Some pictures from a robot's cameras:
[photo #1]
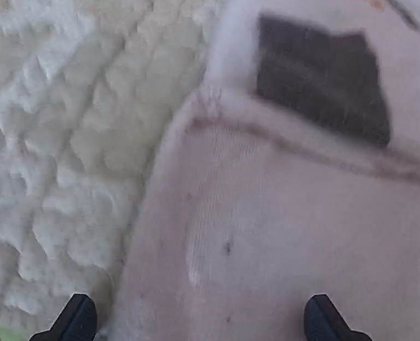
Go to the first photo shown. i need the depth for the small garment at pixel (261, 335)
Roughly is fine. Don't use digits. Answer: one hundred seven millimetres
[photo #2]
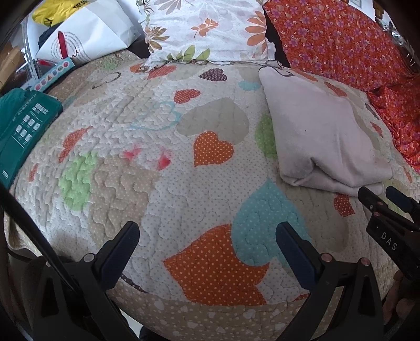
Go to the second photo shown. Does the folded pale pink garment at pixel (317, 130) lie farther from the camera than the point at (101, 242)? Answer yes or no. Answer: yes
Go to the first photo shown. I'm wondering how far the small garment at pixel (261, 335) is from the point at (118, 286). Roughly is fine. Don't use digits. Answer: fifty-six millimetres
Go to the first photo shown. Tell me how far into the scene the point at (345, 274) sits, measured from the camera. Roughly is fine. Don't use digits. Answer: one hundred twenty millimetres
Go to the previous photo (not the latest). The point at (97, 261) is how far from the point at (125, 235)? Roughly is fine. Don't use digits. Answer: sixteen millimetres
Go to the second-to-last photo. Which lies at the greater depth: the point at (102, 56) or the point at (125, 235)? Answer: the point at (102, 56)
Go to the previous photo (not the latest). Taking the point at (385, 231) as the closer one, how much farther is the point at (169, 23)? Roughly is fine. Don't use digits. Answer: seventy-three millimetres
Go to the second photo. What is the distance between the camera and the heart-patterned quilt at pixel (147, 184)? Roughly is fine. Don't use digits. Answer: one hundred seventy-five millimetres
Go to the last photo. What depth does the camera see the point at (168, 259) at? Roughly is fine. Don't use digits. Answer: one hundred thirty-five millimetres
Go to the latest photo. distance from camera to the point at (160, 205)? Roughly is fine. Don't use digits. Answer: one hundred sixty-one millimetres
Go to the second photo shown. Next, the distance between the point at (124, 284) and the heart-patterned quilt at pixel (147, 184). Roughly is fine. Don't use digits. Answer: one hundred eighteen millimetres
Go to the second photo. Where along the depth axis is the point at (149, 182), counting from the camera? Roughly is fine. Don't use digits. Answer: one hundred seventy-seven millimetres
